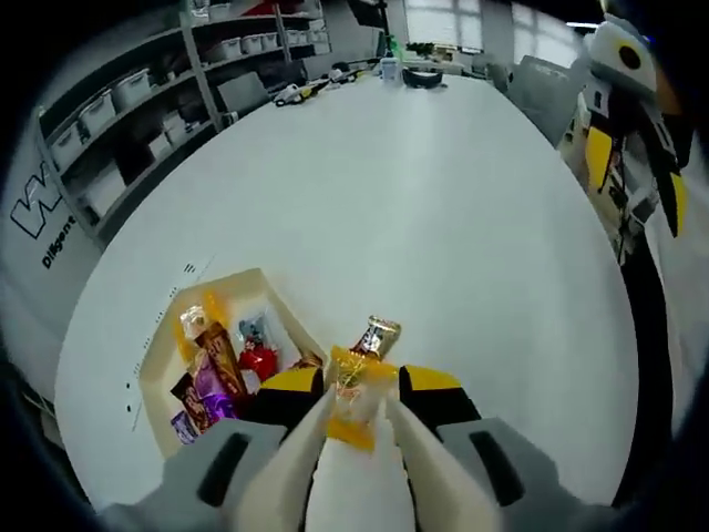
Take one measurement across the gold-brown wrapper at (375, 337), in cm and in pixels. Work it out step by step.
True span ~ 2.4 cm
Opposite edges: (365, 331), (391, 346)
Apparent span = sqrt((391 - 365)**2 + (346 - 331)**2) = 30 px
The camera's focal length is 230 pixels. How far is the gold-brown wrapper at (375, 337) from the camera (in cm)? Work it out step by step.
Distance = focal length * true span / apparent span = 230 * 2.4 / 30 = 18.4 cm
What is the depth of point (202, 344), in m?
0.175
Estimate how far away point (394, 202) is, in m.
0.284
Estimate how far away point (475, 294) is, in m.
0.195
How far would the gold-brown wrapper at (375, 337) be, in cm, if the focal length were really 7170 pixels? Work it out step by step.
Distance = focal length * true span / apparent span = 7170 * 2.4 / 30 = 573.6 cm
